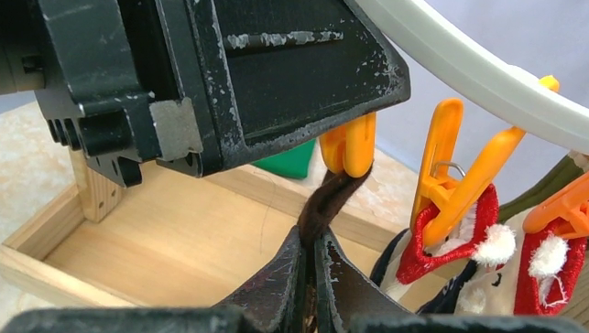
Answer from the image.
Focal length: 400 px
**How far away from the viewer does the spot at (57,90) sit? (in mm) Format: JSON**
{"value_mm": 72}

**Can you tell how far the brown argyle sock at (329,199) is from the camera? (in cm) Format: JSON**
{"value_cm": 13.5}

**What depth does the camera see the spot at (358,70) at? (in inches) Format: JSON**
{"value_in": 4.5}

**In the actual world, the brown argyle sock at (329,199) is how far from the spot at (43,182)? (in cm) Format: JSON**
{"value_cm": 50.3}

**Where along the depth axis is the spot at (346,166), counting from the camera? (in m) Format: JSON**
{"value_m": 0.139}

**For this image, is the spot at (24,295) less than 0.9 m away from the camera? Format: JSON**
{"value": true}

